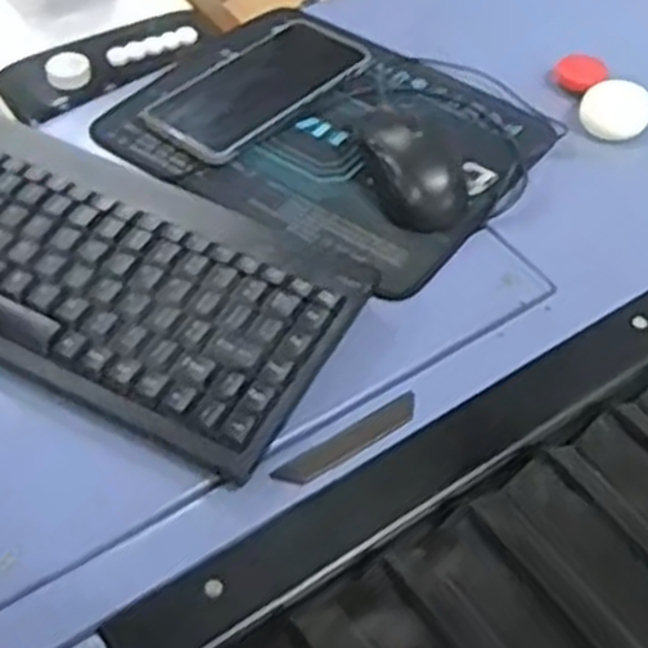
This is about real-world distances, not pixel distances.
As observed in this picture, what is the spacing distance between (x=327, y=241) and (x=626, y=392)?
0.191 metres

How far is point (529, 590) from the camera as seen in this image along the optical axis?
0.477 m

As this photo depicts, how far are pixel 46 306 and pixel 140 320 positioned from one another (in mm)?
52

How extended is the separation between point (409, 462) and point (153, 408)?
13.0 centimetres

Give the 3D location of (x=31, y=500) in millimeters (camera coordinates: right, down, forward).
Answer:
(-138, 83, 477)

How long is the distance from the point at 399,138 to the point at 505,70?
7.03 inches

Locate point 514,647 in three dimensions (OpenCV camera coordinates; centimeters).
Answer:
(8.7, 14.6, 46.2)

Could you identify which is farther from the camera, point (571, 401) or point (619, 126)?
point (619, 126)

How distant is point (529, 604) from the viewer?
0.473 m

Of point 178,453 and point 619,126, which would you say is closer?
point 178,453

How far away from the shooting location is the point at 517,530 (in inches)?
19.38

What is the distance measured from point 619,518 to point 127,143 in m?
0.380

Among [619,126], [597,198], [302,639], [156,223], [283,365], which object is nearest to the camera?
[302,639]

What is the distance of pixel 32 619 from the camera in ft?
1.459

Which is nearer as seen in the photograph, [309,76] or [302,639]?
[302,639]

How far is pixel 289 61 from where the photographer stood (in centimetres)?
69.2

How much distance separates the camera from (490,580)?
47.8 cm

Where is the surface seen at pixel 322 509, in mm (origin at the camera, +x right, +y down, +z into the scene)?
(-1, 88, 483)

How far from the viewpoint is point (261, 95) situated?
67.1 centimetres

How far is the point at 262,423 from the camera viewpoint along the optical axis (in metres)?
0.492

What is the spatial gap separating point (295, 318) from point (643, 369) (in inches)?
7.71

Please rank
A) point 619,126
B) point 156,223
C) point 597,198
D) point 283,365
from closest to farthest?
point 283,365 < point 156,223 < point 597,198 < point 619,126

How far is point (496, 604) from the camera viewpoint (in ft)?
1.548
